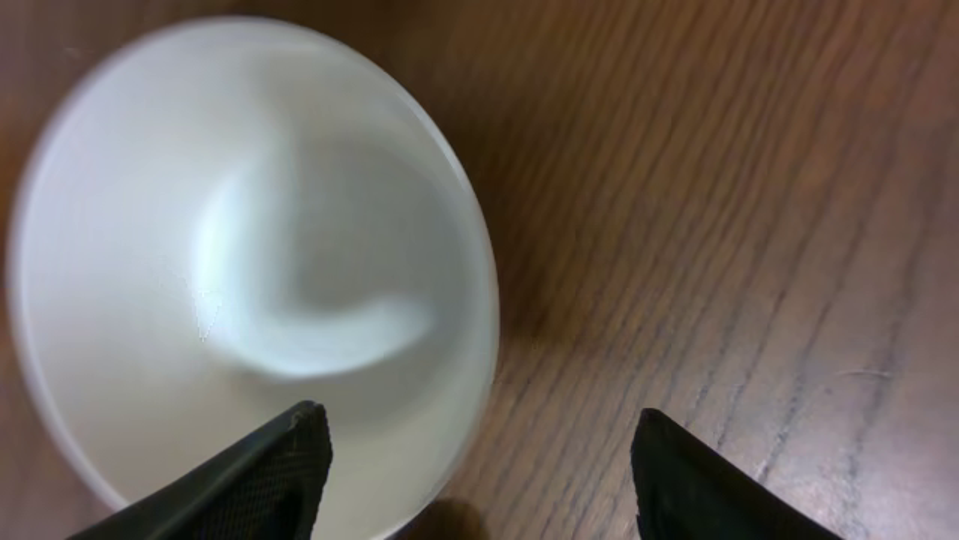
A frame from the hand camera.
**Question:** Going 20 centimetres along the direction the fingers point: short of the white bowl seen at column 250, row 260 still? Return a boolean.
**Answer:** False

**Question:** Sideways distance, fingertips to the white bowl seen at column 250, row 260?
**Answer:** Left: 7.1 centimetres

